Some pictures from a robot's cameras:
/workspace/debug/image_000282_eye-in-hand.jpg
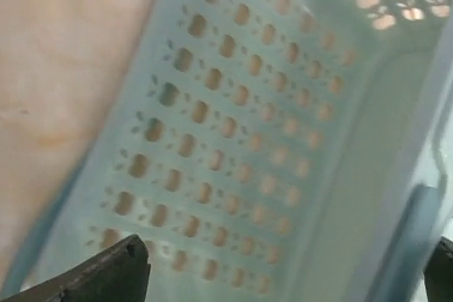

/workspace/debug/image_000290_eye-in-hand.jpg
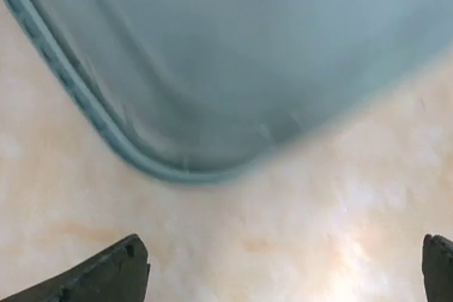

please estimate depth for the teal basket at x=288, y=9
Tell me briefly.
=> 28.6 cm.
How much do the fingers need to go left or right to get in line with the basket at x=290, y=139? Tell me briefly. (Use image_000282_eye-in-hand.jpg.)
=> 0.3 cm right, more or less.
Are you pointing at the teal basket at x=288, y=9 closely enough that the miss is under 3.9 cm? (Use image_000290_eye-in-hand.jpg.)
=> Yes
